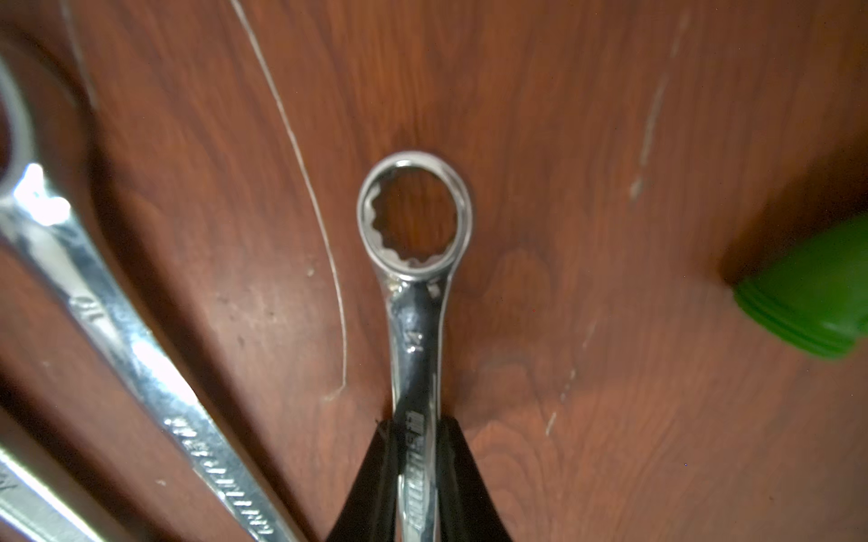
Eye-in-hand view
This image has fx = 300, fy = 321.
Relative to the gripper's fingertips, the wrench located at x=414, y=283 is positioned 3 millimeters left, 55 millimeters up and 4 millimeters back.
